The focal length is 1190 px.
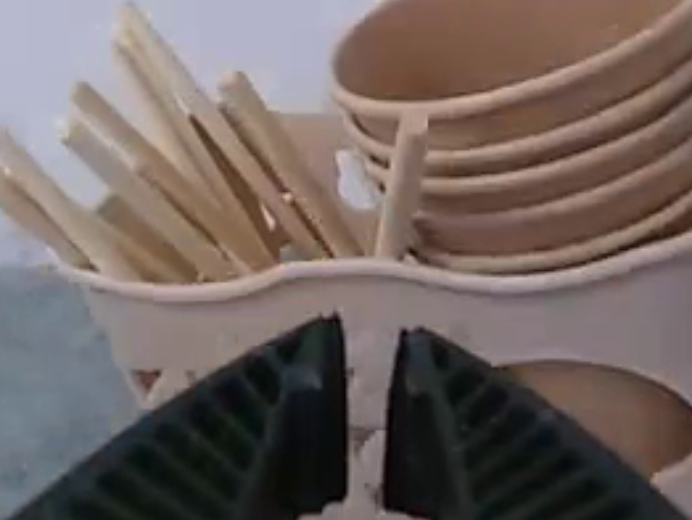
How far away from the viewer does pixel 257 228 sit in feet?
0.99

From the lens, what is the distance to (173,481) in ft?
0.33

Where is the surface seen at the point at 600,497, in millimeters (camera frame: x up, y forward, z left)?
(-20, 101, -21)

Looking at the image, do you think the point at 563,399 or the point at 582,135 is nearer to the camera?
the point at 582,135

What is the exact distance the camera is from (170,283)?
283 mm

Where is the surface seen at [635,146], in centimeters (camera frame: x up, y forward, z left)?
(1.8, 19.3, -4.8)

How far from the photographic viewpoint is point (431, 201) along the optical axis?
211 mm

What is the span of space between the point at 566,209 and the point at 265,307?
0.237ft

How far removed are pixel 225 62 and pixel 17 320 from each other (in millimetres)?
153

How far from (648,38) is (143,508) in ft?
0.40

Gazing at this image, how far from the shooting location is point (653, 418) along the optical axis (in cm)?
21.9

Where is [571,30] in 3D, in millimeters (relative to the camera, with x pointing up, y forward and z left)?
(48, 243, -47)

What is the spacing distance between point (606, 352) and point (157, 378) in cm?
11.4

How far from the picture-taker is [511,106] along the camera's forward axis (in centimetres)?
19.1

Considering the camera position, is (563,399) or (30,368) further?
(30,368)

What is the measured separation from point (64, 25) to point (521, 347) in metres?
0.38

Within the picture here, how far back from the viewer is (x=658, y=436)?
22.1cm

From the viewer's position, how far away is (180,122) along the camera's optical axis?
291 mm

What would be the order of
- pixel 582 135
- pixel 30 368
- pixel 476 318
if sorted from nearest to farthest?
pixel 582 135, pixel 476 318, pixel 30 368

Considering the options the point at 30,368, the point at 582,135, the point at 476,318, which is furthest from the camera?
the point at 30,368

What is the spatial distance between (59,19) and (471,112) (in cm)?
38.4

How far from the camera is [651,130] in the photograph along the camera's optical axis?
0.19 m
